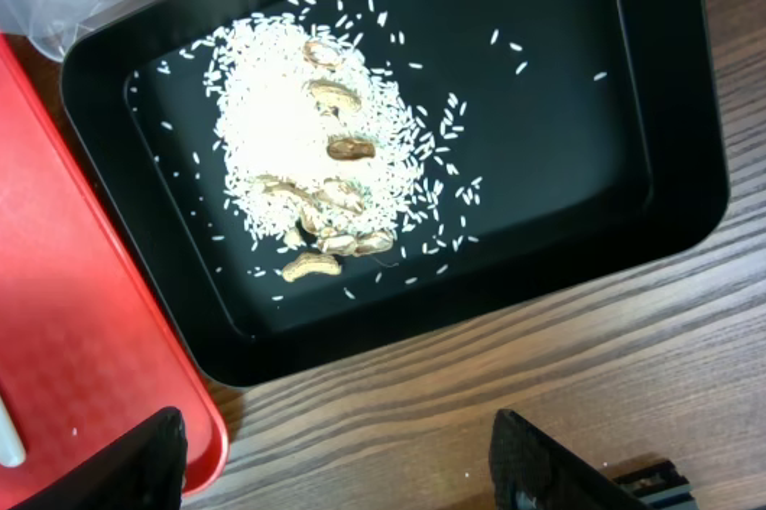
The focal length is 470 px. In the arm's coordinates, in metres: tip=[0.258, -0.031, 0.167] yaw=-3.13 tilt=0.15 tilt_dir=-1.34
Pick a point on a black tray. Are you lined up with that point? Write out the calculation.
Black tray: pixel (593, 152)
Spot straight below the gripper: (348, 235)
Gap right in the picture ≈ 0.126 m
Gap up in the picture ≈ 0.047 m
Picture right, in the arm's axes = (cos(yaw), sin(yaw)) = (cos(-3.13), sin(-3.13)) = (-1.000, -0.012)
Picture up, in the arm's axes = (-sin(yaw), cos(yaw)) = (0.012, -1.000)
Move = gap right × picture right + gap up × picture up = 0.126 × (-1.000, -0.012) + 0.047 × (0.012, -1.000) = (-0.125, -0.049) m
Target = tip + move = (0.258, -0.031) + (-0.125, -0.049) = (0.133, -0.080) m
Distance to move = √((-0.125)² + (-0.049)²) = 0.134 m
Lined up (within 0.02 m)? 0.134 ≥ 0.02, so no
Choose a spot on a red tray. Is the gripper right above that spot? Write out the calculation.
Red tray: pixel (88, 366)
Spot straight below the gripper: (348, 235)
Gap right in the picture ≈ -0.164 m
Gap up in the picture ≈ -0.090 m
Picture right, in the arm's axes = (cos(yaw), sin(yaw)) = (cos(-3.13), sin(-3.13)) = (-1.000, -0.012)
Picture up, in the arm's axes = (-sin(yaw), cos(yaw)) = (0.012, -1.000)
Move = gap right × picture right + gap up × picture up = -0.164 × (-1.000, -0.012) + (-0.090) × (0.012, -1.000) = (0.163, 0.092) m
Target = tip + move = (0.258, -0.031) + (0.163, 0.092) = (0.421, 0.061) m
Distance to move = √(0.163² + 0.092²) = 0.187 m
Lined up (within 0.02 m)? 0.187 ≥ 0.02, so no
